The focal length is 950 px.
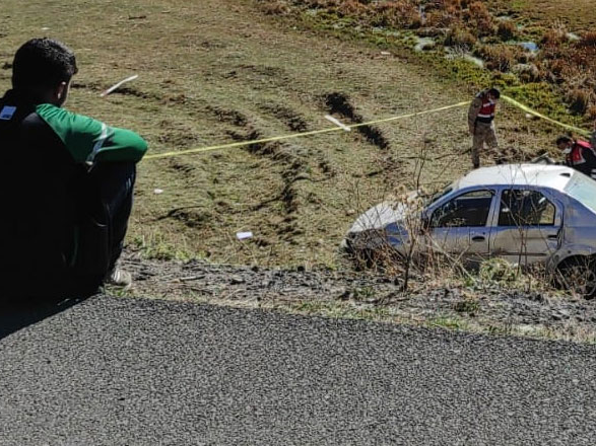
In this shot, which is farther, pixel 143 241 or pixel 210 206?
pixel 210 206

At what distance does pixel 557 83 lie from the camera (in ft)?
64.9

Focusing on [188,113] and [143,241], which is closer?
[143,241]

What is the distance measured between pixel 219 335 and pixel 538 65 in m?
17.6

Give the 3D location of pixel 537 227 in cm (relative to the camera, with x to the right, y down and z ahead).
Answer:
(261, 5, 1035)

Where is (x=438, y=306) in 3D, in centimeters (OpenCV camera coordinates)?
(76, 46, 517)

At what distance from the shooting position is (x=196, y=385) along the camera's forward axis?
423cm

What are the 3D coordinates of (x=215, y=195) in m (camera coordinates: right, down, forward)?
(-1.24, -0.42, 14.36)

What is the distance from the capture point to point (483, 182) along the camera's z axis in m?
10.7

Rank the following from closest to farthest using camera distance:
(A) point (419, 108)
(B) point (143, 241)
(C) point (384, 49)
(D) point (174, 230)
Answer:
(B) point (143, 241) → (D) point (174, 230) → (A) point (419, 108) → (C) point (384, 49)

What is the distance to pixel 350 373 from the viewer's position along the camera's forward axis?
4.31 meters

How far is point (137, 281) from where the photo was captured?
5.66m

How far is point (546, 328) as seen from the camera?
4833mm

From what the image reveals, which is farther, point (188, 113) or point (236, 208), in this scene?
point (188, 113)

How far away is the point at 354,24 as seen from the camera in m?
25.4

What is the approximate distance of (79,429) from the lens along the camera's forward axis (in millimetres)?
3903

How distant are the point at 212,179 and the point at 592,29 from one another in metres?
13.4

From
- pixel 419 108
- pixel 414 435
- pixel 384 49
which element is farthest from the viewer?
pixel 384 49

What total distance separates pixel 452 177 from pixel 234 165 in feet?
11.8

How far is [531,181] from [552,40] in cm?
1344

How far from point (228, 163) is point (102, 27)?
12.1m

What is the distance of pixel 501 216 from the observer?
34.3ft

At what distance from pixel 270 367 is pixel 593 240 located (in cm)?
666
